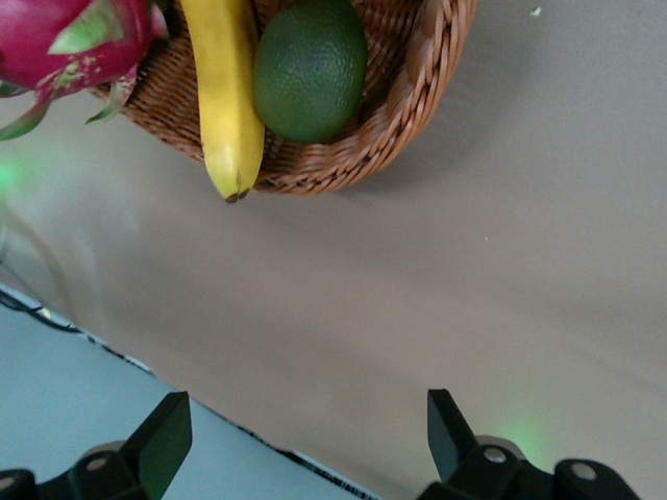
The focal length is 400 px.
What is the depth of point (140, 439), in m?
0.12
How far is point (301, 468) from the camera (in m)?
0.67
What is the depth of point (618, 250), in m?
0.27
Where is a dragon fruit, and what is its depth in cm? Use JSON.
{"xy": [64, 47], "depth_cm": 20.6}
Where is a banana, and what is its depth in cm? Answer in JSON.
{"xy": [221, 25], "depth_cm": 23.5}
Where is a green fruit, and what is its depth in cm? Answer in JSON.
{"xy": [311, 56], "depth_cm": 21.1}
